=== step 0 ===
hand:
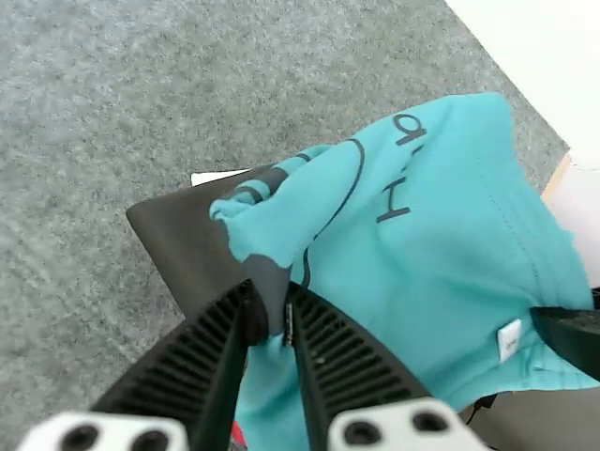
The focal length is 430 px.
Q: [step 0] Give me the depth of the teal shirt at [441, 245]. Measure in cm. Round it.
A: 17 centimetres
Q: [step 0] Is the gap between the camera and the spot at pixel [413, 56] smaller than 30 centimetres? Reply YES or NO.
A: NO
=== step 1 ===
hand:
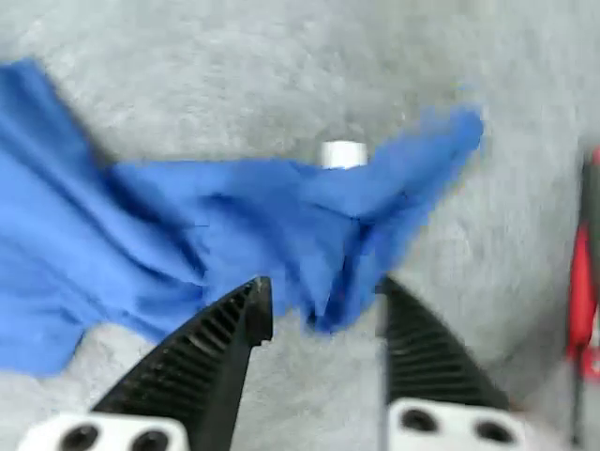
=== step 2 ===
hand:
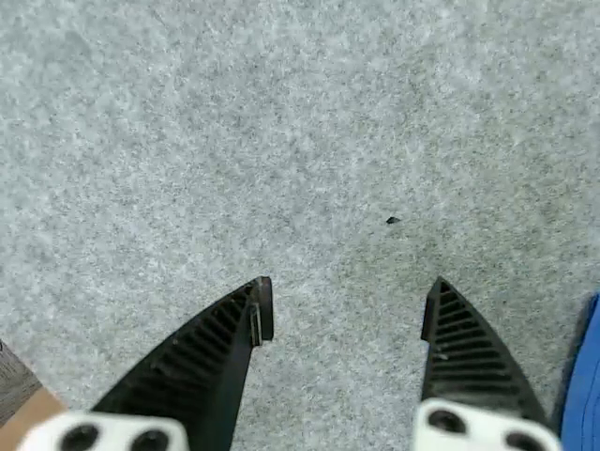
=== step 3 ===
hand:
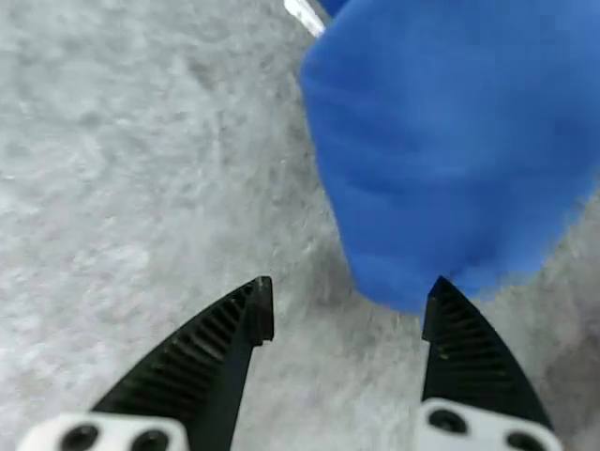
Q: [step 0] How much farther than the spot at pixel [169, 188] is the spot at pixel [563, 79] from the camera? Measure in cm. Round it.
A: 14 centimetres
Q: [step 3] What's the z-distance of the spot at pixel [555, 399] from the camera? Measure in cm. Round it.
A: 18 centimetres
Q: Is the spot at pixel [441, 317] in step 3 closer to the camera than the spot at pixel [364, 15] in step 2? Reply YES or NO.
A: YES
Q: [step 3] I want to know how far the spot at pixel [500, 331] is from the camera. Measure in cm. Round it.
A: 17 centimetres
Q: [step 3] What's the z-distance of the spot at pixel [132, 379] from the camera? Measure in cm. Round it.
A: 9 centimetres
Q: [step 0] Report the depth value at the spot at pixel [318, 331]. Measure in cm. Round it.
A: 11 centimetres
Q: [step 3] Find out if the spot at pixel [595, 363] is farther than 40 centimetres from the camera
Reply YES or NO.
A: NO
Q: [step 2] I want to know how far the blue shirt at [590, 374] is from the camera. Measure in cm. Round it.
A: 23 centimetres
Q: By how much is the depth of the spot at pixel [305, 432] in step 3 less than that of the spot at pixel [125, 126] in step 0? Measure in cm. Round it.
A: 11 centimetres
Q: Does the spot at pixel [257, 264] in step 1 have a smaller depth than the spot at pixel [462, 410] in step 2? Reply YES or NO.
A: NO
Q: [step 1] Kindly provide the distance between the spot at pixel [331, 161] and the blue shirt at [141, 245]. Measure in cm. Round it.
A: 13 centimetres
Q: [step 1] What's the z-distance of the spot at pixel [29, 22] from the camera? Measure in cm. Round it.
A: 26 centimetres
